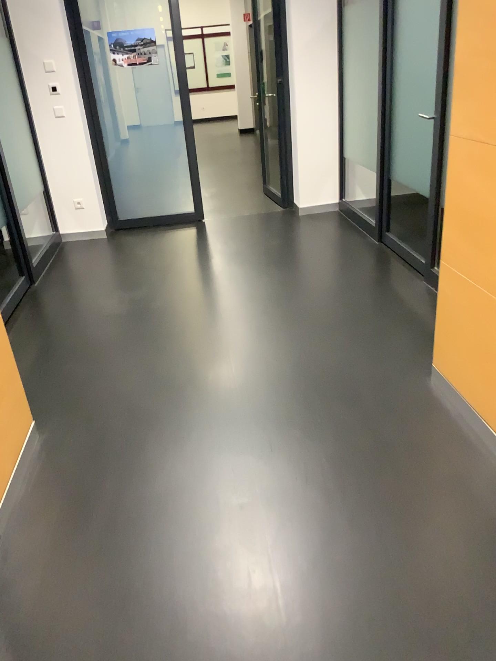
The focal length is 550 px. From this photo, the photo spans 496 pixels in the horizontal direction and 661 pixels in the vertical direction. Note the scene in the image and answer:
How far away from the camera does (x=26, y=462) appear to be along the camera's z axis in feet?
7.13

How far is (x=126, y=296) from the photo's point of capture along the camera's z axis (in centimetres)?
382

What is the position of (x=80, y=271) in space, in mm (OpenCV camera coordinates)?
(-1340, -419, 4402)

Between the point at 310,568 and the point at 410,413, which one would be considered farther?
the point at 410,413

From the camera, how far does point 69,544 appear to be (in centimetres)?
181

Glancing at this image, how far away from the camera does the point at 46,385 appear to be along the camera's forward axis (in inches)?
111

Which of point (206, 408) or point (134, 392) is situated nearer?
point (206, 408)

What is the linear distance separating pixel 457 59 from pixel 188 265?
2.69 metres

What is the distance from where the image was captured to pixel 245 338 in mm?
3068

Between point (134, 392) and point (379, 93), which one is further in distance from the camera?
point (379, 93)

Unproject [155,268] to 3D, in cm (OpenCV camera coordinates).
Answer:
(-72, -43, 430)

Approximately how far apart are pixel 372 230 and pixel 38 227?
2966 mm

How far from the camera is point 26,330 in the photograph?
3.46 metres

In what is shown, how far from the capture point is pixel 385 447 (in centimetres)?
214

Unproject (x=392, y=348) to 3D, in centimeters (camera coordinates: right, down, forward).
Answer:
(75, 13, 282)

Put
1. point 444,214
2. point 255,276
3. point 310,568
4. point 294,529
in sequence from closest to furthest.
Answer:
point 310,568 < point 294,529 < point 444,214 < point 255,276

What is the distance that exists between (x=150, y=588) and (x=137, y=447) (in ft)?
2.34

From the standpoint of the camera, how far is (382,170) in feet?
13.8

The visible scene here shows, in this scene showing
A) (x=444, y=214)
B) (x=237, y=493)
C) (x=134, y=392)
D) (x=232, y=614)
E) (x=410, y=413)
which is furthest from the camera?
(x=134, y=392)

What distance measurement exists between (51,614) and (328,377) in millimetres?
1533

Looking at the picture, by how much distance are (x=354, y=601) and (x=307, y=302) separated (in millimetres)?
2112

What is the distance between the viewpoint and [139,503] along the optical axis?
6.45ft

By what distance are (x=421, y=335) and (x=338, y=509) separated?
134cm
